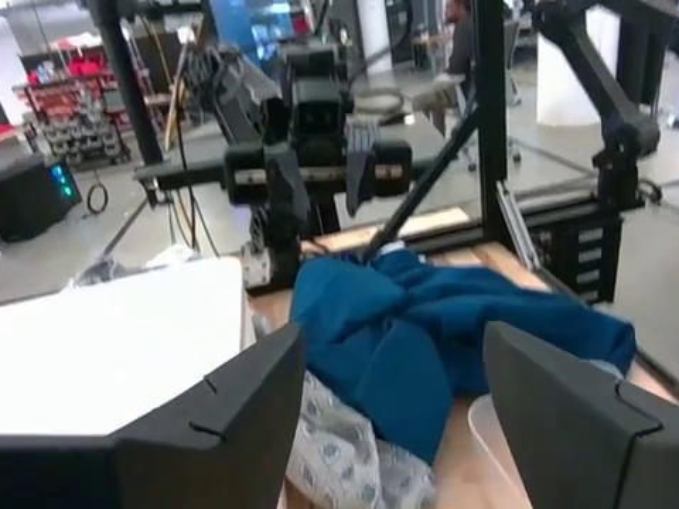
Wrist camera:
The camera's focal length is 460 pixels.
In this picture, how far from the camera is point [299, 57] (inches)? Around 19 inches.
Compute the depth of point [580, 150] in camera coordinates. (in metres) It's 3.81 metres away.
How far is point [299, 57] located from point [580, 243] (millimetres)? Straight line: 619 millimetres.
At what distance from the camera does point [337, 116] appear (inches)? Depth: 18 inches.
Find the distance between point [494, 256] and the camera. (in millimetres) It's 752 millimetres away.
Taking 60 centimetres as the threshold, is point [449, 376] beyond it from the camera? no
